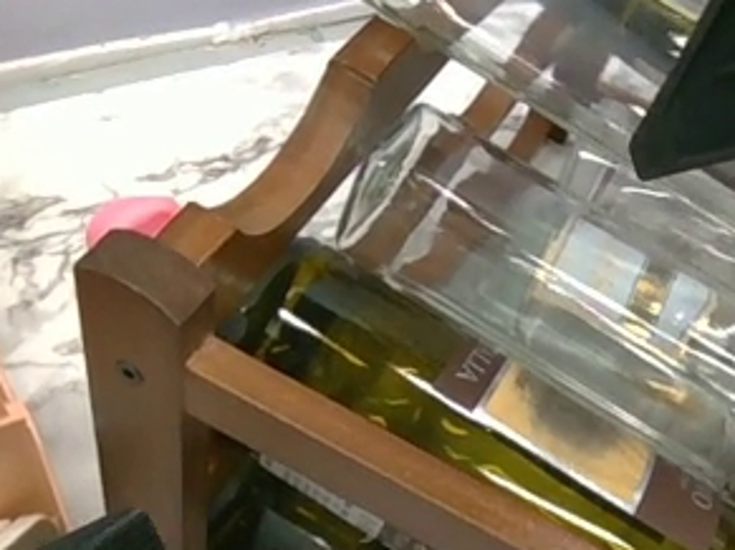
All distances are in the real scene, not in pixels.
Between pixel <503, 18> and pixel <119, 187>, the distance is 35.7 centimeters.
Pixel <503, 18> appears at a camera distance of 32.6 centimeters.
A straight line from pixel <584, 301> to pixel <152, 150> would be 33.8 centimeters long.
